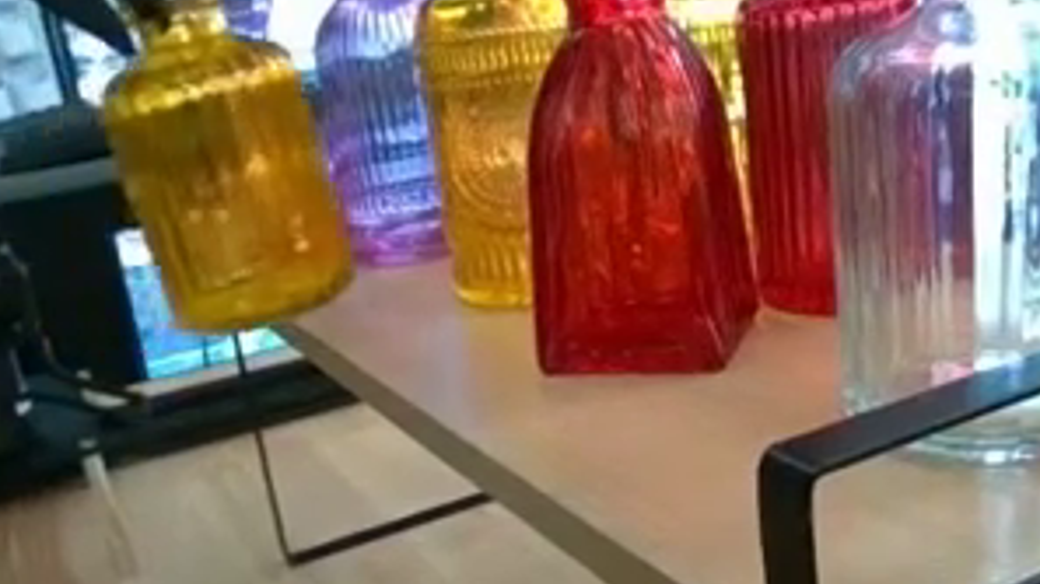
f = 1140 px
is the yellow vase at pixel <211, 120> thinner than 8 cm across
yes

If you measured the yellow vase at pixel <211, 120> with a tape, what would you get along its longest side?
9.3 cm

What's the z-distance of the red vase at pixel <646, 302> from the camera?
29.4 cm

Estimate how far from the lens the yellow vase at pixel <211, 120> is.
32.6 cm

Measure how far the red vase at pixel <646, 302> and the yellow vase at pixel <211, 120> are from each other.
13.8 cm

